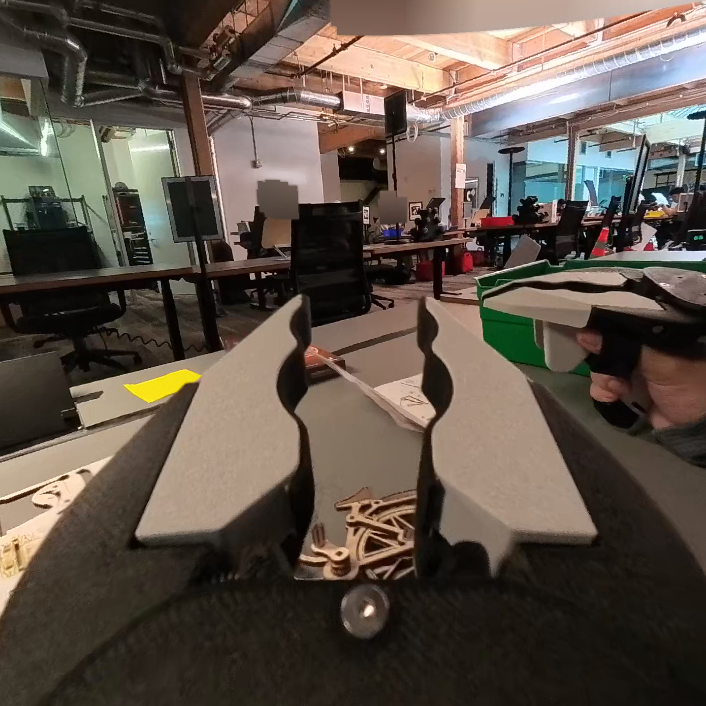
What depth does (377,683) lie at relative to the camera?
0.148 ft

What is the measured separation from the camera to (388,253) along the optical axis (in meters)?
3.026

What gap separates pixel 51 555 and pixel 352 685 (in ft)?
0.159

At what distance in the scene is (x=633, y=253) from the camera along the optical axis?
1.113 m

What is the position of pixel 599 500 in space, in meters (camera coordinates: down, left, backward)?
(0.025, -0.043, -0.067)

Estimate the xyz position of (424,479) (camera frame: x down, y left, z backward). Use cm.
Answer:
(2.6, -1.5, -8.2)

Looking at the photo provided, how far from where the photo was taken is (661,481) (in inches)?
9.81

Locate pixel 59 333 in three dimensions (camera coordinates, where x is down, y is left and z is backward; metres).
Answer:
(-0.124, 1.729, -2.440)

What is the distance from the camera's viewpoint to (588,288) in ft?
0.866

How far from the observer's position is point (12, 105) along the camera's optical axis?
4.620 m

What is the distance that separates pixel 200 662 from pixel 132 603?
0.016m

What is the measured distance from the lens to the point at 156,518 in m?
0.067

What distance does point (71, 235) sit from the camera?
8.962 feet

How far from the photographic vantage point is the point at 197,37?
413.1 cm

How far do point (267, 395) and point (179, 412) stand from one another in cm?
1.9

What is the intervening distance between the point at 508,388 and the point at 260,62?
17.096 feet
